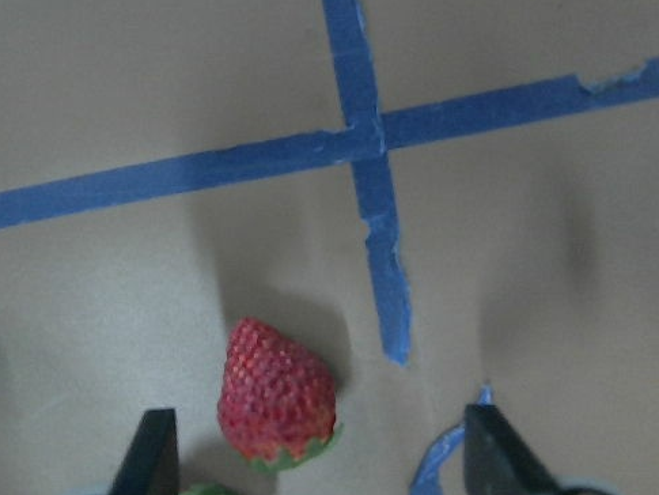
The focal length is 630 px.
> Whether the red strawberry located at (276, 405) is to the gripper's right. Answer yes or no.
No.
